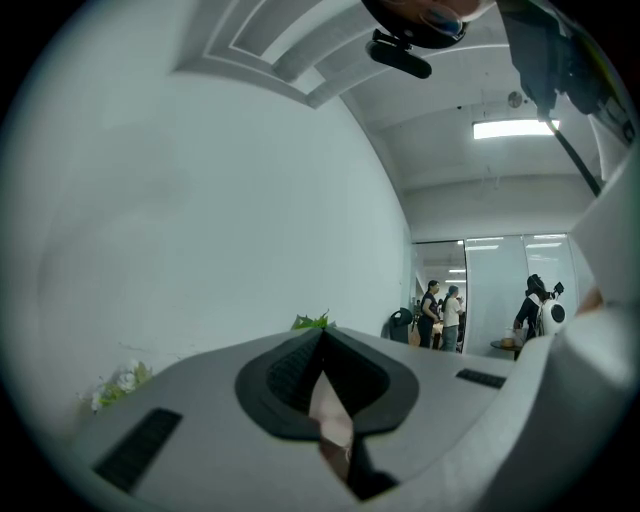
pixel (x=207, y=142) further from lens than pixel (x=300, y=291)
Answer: No
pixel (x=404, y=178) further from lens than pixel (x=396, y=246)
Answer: Yes
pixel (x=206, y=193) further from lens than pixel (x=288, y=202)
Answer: No
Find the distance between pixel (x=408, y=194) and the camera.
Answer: Pixel (x=408, y=194) is at a depth of 2.571 meters.
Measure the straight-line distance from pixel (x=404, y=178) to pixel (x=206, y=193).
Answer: The distance from pixel (x=404, y=178) to pixel (x=206, y=193) is 3.036 meters.
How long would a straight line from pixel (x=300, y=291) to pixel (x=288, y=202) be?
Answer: The vector from pixel (x=300, y=291) to pixel (x=288, y=202) has a length of 0.305 meters.
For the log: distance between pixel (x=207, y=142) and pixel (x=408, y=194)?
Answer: The distance separating pixel (x=207, y=142) and pixel (x=408, y=194) is roughly 3.165 meters.
